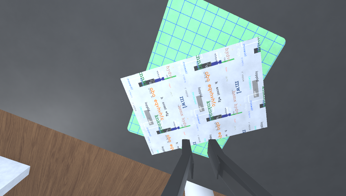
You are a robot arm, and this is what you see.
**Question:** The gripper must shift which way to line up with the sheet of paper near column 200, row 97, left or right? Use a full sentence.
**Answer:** With respect to the fingers, the sheet of paper is located on the right.

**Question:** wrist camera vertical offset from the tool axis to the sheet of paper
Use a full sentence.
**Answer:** Viewed through the wrist-mounted camera, the sheet of paper is displaced vertically from the gripper's boresight by 0.6 in up.

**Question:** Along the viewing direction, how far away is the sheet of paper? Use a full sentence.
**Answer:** In camera coordinates, the sheet of paper has a depth of 11.9 in.

